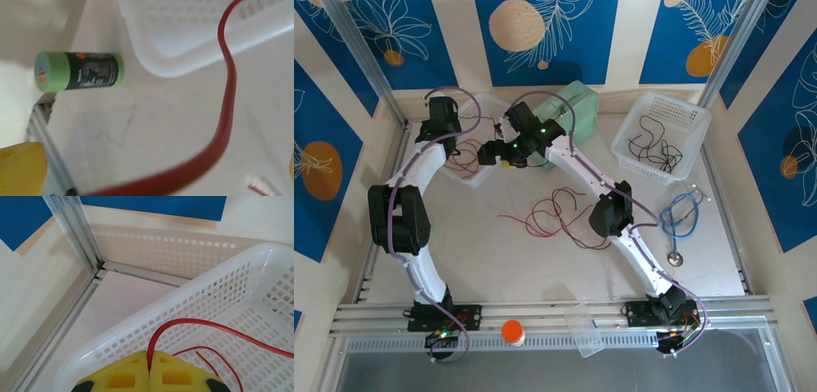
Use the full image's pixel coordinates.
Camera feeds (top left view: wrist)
**Question:** Work out how far the small green-and-black cylinder at (78, 71) is from the camera's viewpoint. Report lengths in cm. No need to be exact.
**Answer:** 33 cm

**Question:** which way to nudge the arm for the small green-and-black cylinder at (78, 71), left or right
**Answer:** left

